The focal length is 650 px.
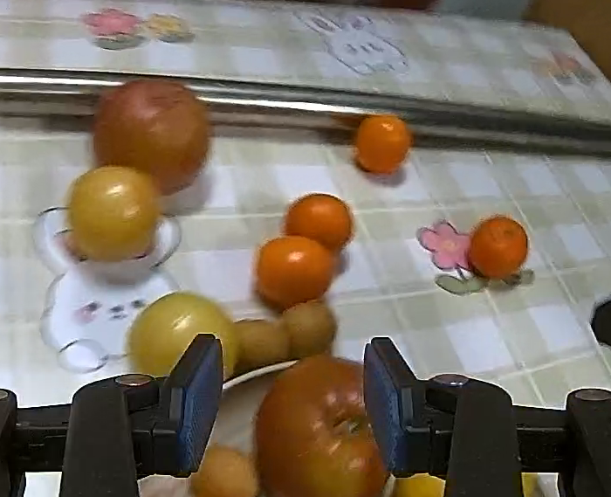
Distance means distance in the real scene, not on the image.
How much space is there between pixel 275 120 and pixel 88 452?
0.322 meters

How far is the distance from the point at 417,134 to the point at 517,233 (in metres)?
0.107

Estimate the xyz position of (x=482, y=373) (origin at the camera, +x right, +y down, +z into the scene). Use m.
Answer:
(0.092, 0.066, 0.329)

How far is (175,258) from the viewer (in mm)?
316

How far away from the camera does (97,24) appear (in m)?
0.417

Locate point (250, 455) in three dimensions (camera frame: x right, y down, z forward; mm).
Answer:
(-22, 84, 256)

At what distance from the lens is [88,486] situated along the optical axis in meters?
0.073

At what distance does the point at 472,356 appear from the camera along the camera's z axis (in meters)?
0.335

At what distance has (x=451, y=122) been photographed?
1.414ft

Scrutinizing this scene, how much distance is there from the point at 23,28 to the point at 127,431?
15.09 inches

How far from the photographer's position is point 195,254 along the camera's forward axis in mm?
321

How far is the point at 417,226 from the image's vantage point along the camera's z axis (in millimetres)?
384

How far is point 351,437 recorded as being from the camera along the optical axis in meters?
0.222

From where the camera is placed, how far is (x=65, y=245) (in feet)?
0.979

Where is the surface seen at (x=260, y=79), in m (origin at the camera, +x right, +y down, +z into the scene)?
(-0.030, -0.114, 0.430)

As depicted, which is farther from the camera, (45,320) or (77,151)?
(77,151)

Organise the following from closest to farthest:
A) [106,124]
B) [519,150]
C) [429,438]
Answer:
1. [429,438]
2. [106,124]
3. [519,150]

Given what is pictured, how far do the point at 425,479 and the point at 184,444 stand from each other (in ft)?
0.512

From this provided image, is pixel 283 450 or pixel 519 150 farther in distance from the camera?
pixel 519 150

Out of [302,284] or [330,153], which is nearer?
[302,284]

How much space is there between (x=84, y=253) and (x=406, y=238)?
183 millimetres

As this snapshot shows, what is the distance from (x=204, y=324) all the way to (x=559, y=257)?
26.1 cm

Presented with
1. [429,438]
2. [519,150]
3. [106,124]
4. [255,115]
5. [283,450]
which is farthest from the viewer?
[519,150]
